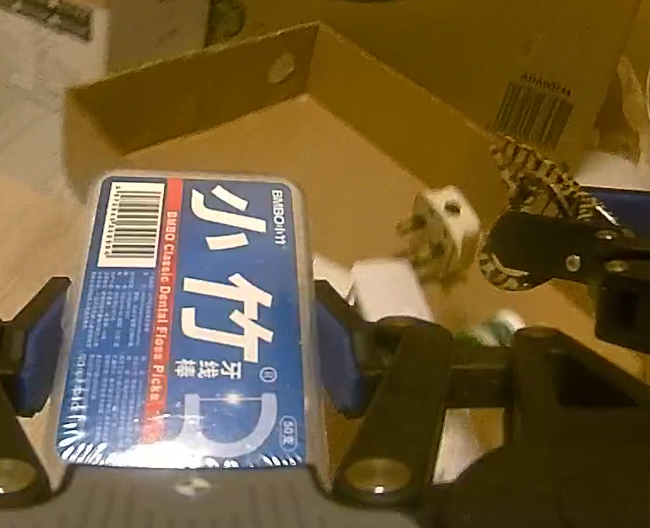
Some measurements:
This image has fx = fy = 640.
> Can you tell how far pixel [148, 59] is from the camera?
415 mm
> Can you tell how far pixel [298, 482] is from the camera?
67 mm
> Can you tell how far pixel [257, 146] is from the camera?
432 mm
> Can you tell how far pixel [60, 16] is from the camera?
359 mm
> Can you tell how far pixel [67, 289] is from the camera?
126 mm
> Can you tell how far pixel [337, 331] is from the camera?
126 mm
